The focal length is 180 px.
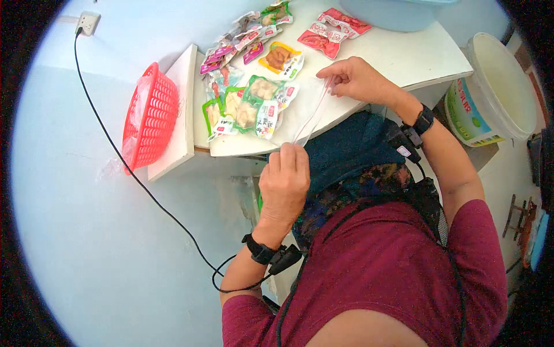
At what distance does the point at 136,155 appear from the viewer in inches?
13.10

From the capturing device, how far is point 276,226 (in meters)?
0.27

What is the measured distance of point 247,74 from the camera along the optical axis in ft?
1.46

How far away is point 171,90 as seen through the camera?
0.39 meters

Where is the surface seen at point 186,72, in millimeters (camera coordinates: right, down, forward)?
(-301, -301, 436)

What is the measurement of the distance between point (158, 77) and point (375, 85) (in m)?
0.50

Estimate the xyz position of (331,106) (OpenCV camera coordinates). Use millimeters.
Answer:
(97, -123, 325)

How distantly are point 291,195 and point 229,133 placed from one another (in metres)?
0.28

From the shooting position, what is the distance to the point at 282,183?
0.24m

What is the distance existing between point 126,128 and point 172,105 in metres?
0.30

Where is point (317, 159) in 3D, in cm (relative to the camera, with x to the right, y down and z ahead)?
(9.5, -2.7, 47.2)

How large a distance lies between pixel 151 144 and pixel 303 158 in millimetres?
397

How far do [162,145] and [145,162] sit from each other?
75 mm

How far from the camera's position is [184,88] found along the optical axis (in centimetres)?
42.7

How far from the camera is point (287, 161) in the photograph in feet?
0.79

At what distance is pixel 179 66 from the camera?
18.54 inches

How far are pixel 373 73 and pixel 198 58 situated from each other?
576 millimetres

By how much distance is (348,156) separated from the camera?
438 millimetres
